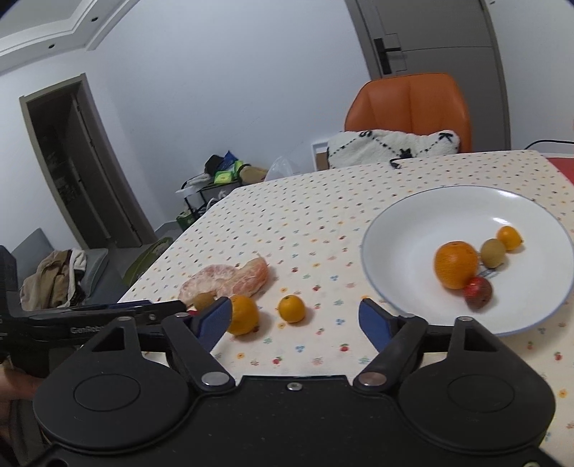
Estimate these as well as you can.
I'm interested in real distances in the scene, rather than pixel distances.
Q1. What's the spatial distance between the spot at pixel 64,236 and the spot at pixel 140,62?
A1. 1657 mm

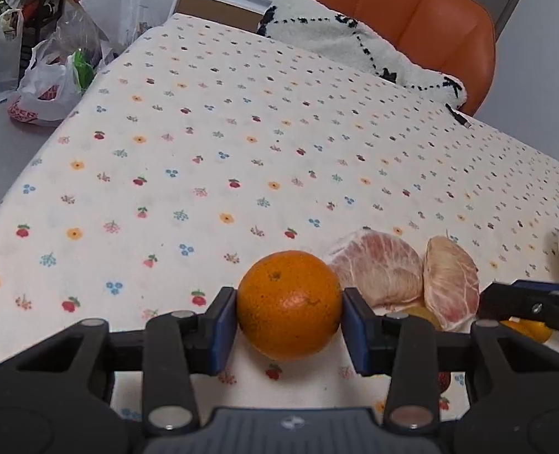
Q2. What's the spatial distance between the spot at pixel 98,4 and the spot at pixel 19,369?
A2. 1546 mm

